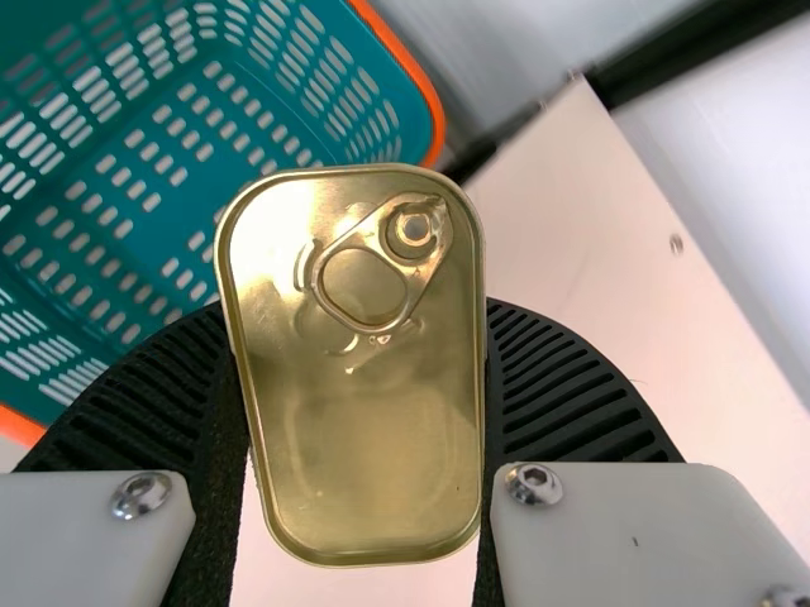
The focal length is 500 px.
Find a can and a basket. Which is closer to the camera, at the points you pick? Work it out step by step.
Can: at (380, 469), depth ≈ 11.0 cm
Basket: at (139, 165), depth ≈ 49.2 cm
Comparison: 11.0 < 49.2
Answer: can
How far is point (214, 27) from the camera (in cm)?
48.4
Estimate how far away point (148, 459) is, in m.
0.08
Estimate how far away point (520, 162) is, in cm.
38.4
